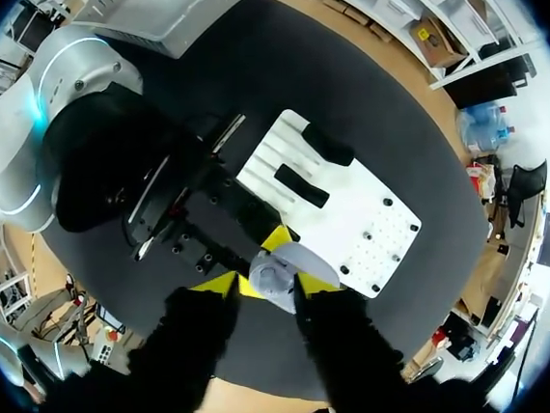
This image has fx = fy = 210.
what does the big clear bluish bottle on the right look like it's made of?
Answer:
clear plastic
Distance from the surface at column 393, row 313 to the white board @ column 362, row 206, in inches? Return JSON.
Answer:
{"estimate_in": 9.8}
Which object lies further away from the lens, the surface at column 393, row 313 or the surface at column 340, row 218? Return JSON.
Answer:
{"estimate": "surface at column 393, row 313"}
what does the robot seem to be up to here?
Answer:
handling a small grey part
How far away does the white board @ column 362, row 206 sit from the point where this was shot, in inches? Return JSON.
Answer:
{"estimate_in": 10.8}
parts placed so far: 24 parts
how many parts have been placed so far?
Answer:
24 parts
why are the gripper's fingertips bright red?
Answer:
they're not red, the fingertips are yellow.
